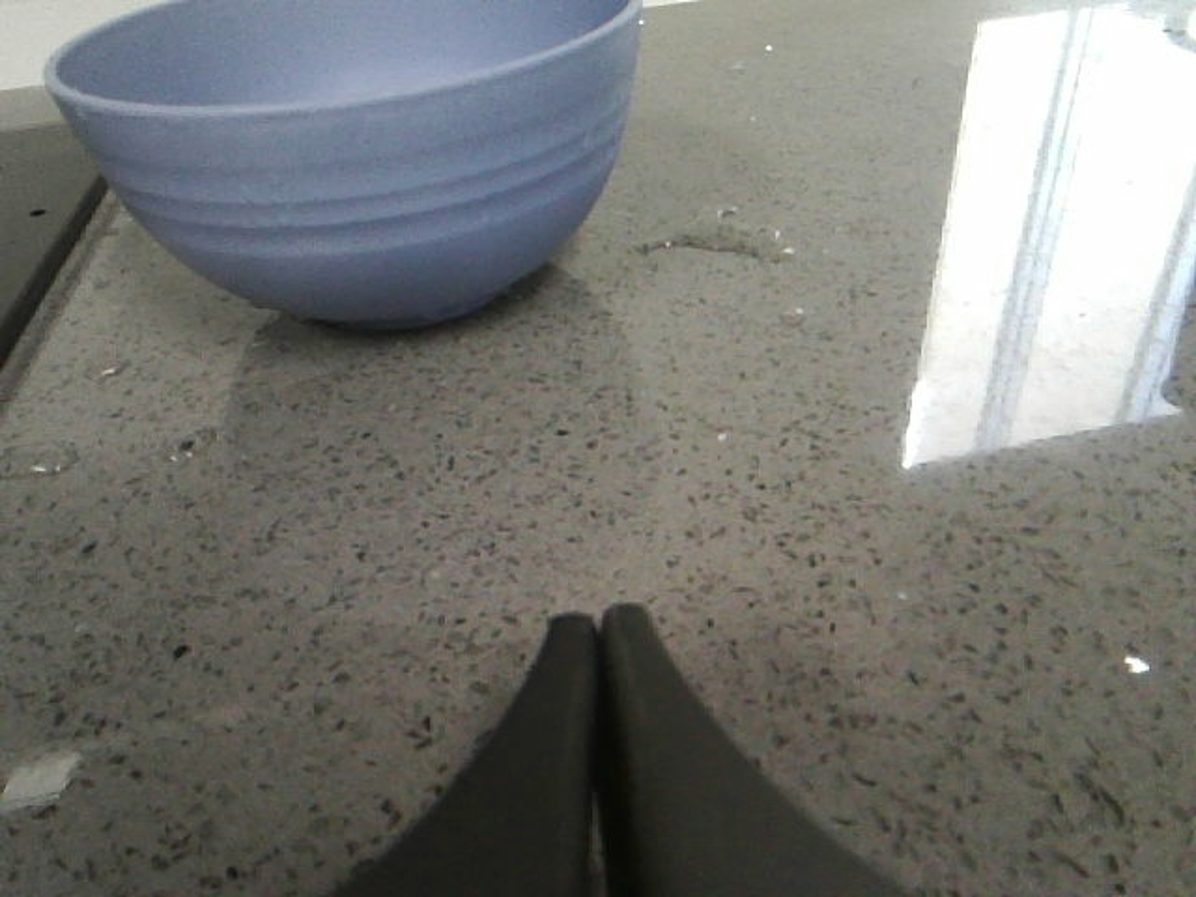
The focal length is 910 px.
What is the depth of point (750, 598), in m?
0.167
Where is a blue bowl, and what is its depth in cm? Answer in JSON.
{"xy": [357, 152], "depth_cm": 18.6}
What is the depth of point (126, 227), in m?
0.326
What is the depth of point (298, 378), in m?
0.237
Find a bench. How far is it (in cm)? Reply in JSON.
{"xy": [841, 619], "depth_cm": 16.2}
